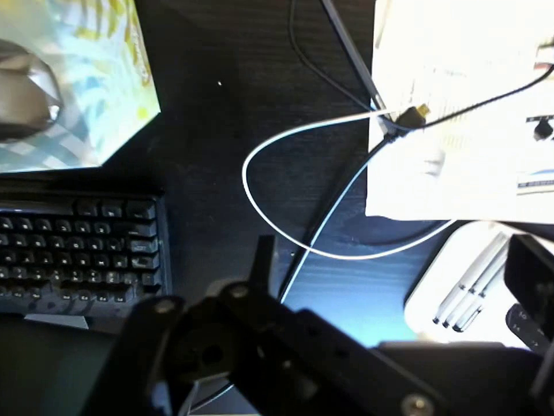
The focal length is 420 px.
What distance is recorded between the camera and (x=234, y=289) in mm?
116

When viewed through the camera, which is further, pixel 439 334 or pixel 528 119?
pixel 439 334

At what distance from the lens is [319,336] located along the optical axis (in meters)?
0.09

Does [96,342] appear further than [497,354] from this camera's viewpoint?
Yes

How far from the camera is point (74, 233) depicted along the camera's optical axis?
45.5 cm

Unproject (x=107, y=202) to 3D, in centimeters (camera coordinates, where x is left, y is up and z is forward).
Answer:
(16.7, 0.5, 43.7)

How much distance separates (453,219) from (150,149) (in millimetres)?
325

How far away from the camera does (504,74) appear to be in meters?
0.37

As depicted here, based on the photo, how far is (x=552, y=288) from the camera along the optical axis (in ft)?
0.40

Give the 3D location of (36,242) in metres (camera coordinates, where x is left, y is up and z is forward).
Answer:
(0.246, -0.036, 0.460)

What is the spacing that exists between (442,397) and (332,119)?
1.174 feet

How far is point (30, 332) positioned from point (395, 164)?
49.4 centimetres

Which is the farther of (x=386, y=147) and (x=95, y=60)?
(x=386, y=147)

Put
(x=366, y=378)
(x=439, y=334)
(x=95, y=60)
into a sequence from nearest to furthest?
1. (x=366, y=378)
2. (x=95, y=60)
3. (x=439, y=334)

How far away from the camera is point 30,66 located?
27.2 cm

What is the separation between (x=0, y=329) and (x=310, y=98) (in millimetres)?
480

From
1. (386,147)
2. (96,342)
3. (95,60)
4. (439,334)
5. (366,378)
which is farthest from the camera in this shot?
(96,342)

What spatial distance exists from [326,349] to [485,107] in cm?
37.8

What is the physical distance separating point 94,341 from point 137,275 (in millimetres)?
168

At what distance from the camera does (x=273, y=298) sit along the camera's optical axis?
0.11m

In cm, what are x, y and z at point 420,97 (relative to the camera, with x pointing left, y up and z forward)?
(-13.5, 10.3, 38.8)

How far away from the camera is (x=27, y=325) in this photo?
563 mm

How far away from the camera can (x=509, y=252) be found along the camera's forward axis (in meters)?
0.15
